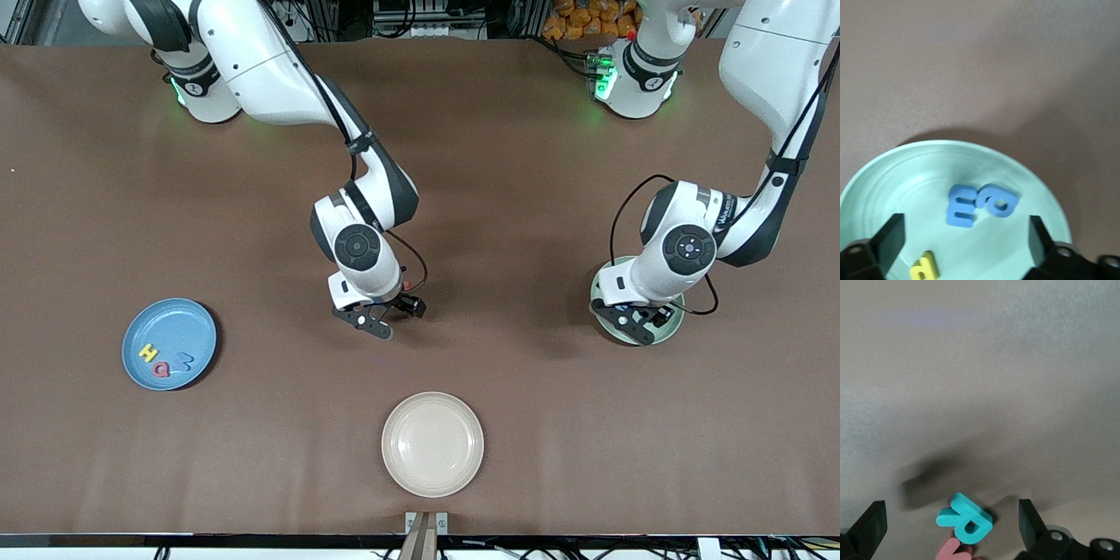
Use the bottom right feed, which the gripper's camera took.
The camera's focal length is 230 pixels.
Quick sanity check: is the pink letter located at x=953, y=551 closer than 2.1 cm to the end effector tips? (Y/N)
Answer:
N
